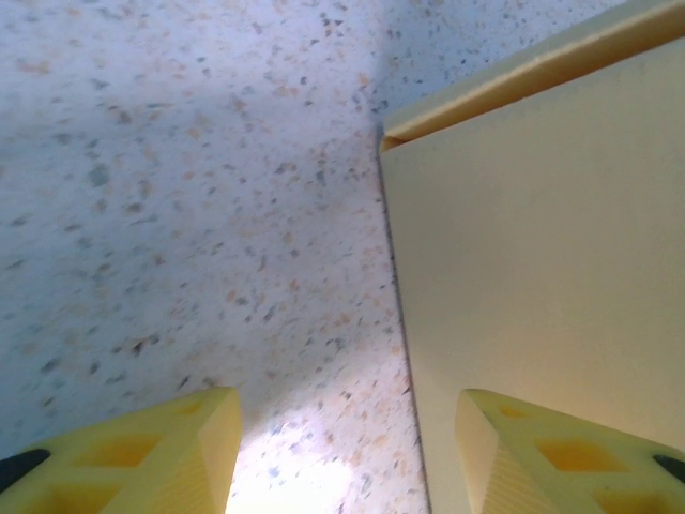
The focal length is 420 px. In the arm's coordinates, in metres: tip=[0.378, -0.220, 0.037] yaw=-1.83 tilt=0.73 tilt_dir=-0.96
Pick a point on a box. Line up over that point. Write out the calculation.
Box: pixel (533, 177)
Where the gripper would land: (304, 386)
Offset right in the image ≈ 0.028 m
Offset up in the image ≈ 0.051 m
Image right, in the arm's axes = (cos(yaw), sin(yaw)) = (cos(-1.83), sin(-1.83)) = (-0.256, -0.967)
Image up, in the arm's axes = (-sin(yaw), cos(yaw)) = (0.967, -0.256)
Move = offset right * image right + offset up * image up = 0.028 * (-0.256, -0.967) + 0.051 * (0.967, -0.256) = (0.042, -0.040) m
New position = tip + move = (0.378, -0.220) + (0.042, -0.040) = (0.420, -0.260) m
Length of the move = sqrt(0.042^2 + (-0.040)^2) = 0.058 m
Lined up to begin with (within 0.02 m)? 0.058 >= 0.02, so no
